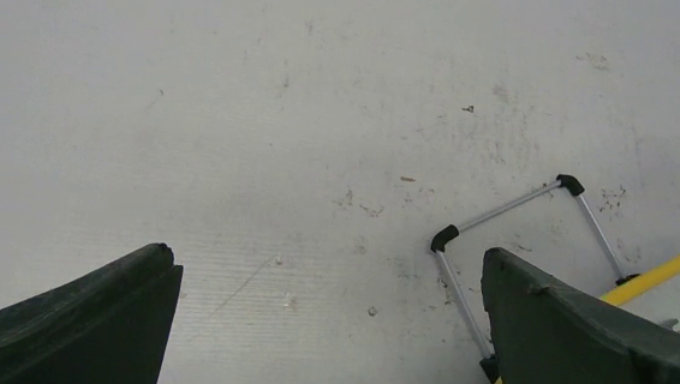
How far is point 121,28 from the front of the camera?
40.7 cm

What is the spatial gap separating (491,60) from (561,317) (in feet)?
1.390

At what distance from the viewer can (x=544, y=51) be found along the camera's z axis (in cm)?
49.4

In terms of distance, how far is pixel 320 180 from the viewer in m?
0.404

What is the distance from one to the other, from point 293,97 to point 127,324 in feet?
1.058

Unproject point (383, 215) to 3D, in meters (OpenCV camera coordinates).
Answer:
(0.034, 0.018, 0.406)

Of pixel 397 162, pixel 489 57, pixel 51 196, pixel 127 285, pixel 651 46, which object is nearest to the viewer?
pixel 127 285

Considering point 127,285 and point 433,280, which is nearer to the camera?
point 127,285

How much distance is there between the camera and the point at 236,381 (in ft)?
1.134

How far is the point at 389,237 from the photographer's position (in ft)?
1.316

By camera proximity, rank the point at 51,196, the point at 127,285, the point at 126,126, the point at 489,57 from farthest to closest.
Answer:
1. the point at 489,57
2. the point at 126,126
3. the point at 51,196
4. the point at 127,285

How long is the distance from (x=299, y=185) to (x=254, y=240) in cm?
5.5

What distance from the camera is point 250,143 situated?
40.0 centimetres

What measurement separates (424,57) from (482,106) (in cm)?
6.7

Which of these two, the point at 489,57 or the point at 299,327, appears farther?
the point at 489,57

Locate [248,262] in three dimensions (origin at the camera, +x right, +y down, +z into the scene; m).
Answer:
(-0.066, 0.050, 0.372)

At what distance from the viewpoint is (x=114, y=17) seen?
40.9cm

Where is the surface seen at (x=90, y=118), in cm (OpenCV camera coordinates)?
(-18.2, -5.4, 38.0)

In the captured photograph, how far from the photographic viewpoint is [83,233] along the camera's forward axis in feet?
1.161

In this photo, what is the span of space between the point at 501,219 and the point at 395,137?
4.34 inches

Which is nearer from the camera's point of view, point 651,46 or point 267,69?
point 267,69

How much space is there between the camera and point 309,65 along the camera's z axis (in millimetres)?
433

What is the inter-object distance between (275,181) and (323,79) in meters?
0.099
